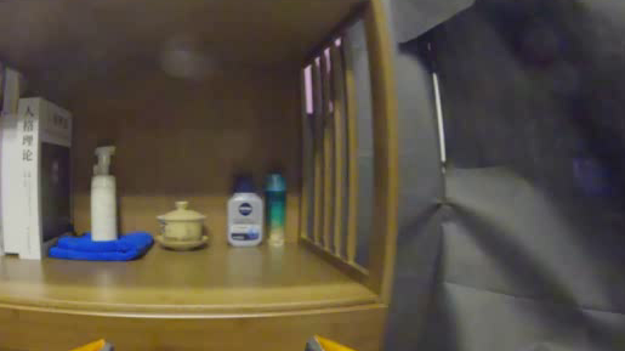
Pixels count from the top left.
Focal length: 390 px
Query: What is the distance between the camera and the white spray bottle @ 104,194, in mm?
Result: 595
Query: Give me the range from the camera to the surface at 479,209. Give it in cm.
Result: 92.1
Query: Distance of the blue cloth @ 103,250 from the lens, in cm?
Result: 49.2
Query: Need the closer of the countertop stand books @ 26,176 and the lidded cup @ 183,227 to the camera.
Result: countertop stand books
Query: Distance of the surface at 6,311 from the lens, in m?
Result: 0.273
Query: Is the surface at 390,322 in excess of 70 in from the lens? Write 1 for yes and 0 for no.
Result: 0
